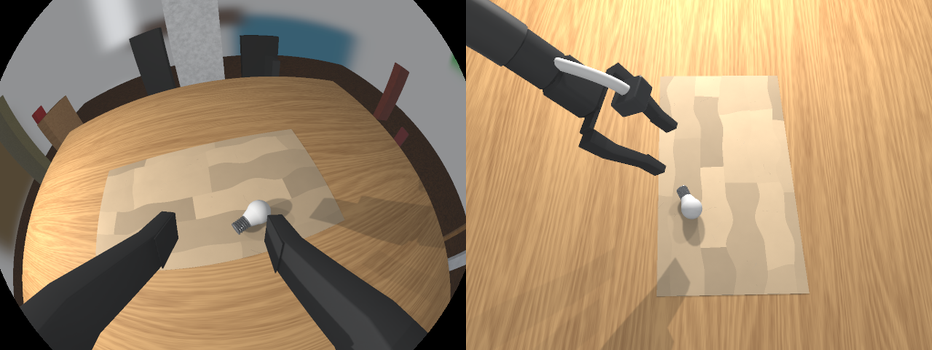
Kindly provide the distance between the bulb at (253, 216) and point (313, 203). The distance is about 3.8 inches.
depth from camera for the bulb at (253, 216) 6.8 inches, roughly.
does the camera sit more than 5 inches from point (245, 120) yes
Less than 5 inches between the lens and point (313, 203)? no
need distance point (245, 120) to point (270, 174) ~5.6 inches
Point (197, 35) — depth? 57.9 inches or so.
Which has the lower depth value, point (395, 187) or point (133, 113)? I'd say point (395, 187).
